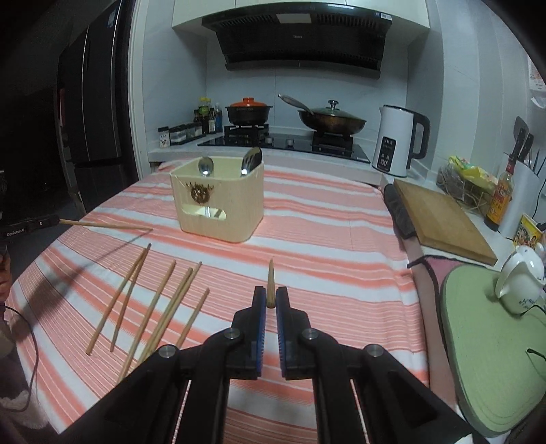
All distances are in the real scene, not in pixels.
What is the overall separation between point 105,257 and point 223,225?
10.47 inches

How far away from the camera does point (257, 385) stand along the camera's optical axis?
185mm

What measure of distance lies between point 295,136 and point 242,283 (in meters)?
1.021

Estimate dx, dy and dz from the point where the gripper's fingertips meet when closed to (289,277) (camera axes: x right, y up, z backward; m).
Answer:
(0.030, -0.027, -0.188)

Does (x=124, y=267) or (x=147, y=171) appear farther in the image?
(x=147, y=171)

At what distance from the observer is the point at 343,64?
77.6cm

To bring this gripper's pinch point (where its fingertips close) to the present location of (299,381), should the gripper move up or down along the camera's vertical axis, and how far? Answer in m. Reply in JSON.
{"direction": "down", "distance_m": 0.123}

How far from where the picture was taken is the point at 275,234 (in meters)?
0.408

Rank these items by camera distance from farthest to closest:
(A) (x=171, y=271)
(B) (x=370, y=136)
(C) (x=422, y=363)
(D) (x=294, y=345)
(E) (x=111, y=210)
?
(B) (x=370, y=136) → (E) (x=111, y=210) → (A) (x=171, y=271) → (C) (x=422, y=363) → (D) (x=294, y=345)

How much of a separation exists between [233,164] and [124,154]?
78.7cm

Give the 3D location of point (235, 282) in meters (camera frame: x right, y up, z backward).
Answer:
(-0.051, -0.070, -0.309)

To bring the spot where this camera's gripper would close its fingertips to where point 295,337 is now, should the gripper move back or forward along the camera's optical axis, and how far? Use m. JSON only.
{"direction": "back", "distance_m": 0.056}

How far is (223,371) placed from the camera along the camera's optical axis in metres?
0.055

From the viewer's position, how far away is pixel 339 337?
23.2cm

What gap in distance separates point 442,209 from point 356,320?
1.213ft

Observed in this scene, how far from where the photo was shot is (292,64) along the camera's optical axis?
0.870 m

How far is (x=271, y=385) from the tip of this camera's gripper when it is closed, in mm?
137

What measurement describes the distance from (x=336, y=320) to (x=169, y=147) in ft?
3.368

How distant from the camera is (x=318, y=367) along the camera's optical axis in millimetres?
56

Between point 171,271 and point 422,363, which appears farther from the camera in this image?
point 171,271

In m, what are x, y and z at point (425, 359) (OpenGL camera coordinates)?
(0.199, -0.157, -0.176)

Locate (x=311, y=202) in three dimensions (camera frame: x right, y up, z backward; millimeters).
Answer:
(109, 85, -525)

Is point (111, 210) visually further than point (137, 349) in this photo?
Yes

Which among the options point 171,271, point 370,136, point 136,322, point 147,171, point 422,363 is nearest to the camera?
point 422,363

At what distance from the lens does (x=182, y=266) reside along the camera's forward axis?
0.329 meters

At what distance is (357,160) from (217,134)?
33.61 inches

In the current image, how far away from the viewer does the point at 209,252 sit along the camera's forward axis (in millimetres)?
360
